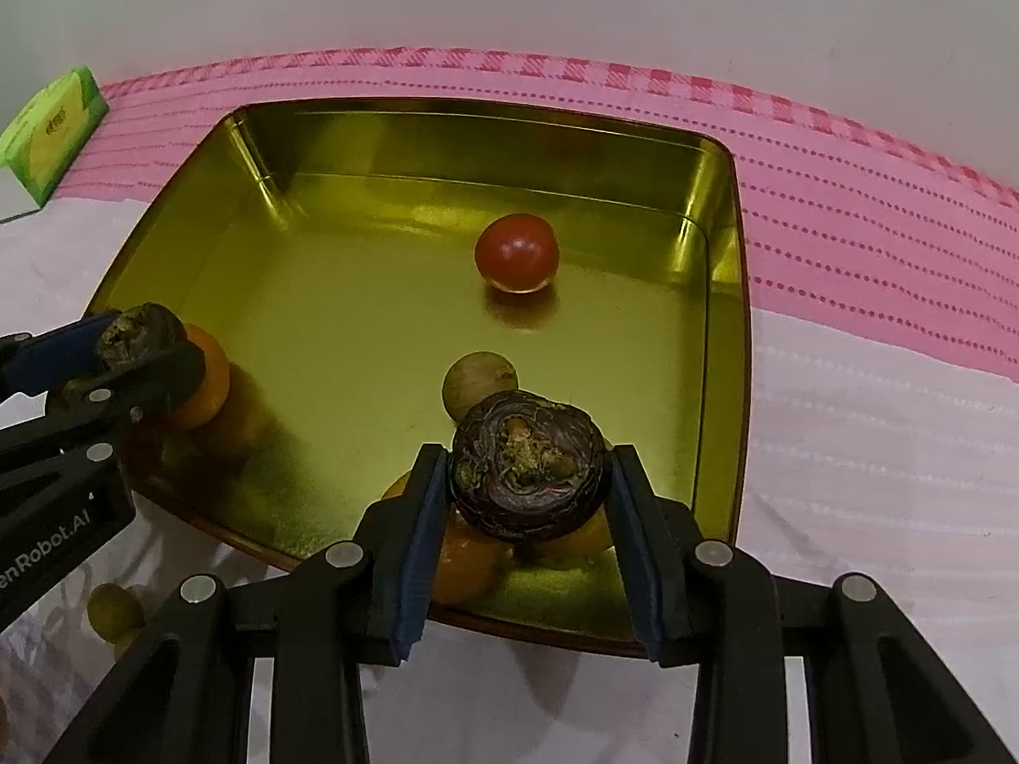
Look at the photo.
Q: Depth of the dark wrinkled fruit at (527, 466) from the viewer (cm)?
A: About 10.5 cm
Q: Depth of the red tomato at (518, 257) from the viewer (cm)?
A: About 17.9 cm
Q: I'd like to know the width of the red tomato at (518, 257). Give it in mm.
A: About 31 mm
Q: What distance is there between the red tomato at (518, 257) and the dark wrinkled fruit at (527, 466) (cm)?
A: About 9.2 cm
